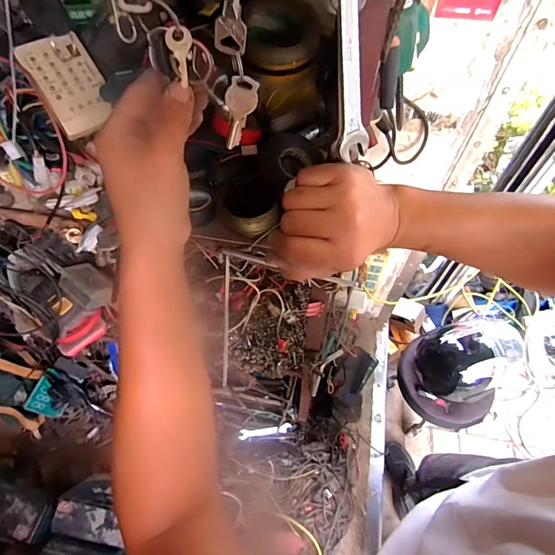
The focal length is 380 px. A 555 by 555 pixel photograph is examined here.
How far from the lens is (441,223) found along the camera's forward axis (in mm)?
324

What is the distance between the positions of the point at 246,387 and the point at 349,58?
95.3 cm

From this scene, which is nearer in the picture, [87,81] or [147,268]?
[147,268]

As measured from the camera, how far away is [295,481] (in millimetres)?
1018

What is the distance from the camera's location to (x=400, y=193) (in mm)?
331

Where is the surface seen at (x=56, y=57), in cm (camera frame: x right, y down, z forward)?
(-26.1, -26.0, 45.2)

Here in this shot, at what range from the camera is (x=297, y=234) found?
0.293m

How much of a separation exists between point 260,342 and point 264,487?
46.0 cm

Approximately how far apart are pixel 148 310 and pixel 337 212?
16.1 cm

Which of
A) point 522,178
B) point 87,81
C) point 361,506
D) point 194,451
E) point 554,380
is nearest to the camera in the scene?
point 194,451

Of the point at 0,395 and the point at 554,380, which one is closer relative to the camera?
the point at 0,395

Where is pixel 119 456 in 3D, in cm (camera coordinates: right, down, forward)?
(-12.1, 13.7, 29.2)

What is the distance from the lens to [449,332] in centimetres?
116.9

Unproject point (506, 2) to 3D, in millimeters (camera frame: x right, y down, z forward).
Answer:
(306, -367, 511)

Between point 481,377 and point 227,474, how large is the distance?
2.488ft

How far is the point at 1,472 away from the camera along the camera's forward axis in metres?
1.025

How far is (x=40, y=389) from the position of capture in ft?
3.450

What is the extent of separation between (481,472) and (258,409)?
0.624m

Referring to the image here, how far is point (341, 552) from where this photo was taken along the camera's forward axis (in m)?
0.938

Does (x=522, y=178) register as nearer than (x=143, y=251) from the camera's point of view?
No

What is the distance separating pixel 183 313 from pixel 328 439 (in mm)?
890

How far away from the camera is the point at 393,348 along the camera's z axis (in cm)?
146.2

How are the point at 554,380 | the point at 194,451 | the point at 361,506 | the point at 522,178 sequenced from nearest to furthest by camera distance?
the point at 194,451, the point at 522,178, the point at 361,506, the point at 554,380
